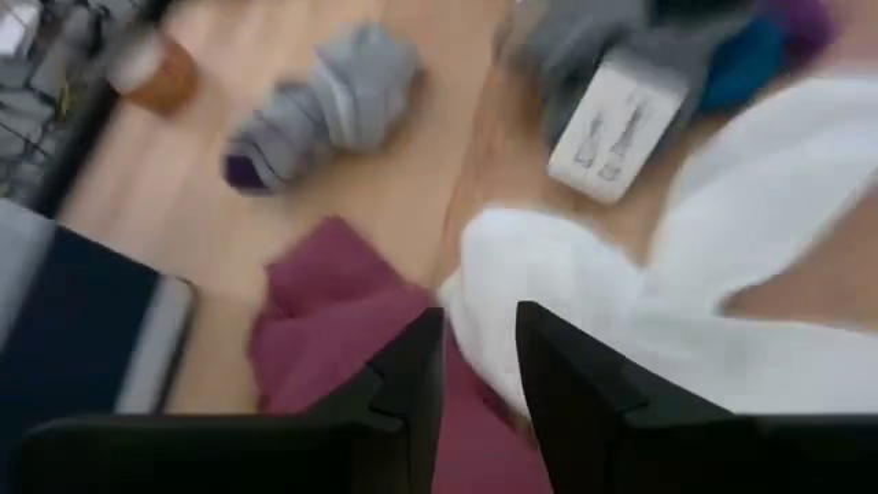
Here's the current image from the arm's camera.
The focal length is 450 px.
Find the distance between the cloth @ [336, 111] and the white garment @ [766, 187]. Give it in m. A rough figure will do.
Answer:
0.20
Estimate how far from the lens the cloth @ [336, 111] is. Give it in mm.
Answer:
237
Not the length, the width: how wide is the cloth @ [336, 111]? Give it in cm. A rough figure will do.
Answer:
5
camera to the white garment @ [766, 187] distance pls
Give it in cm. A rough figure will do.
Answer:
15
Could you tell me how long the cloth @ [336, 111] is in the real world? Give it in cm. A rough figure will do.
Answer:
13
